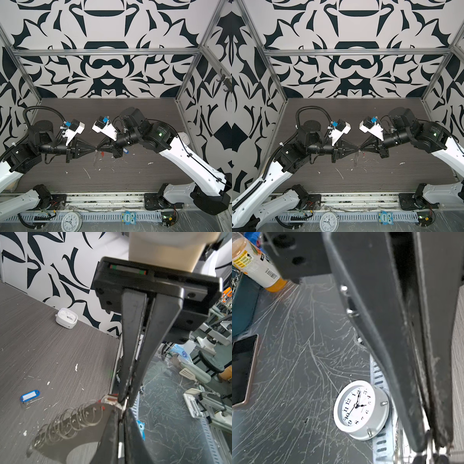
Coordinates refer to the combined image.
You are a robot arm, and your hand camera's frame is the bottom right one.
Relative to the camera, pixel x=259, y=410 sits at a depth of 0.674 metres.
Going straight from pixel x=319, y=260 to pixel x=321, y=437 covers 0.477 metres.
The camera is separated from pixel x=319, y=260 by 0.121 metres.
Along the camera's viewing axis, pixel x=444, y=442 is 0.096 metres out.
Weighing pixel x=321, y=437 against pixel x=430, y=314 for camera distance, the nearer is pixel x=430, y=314.
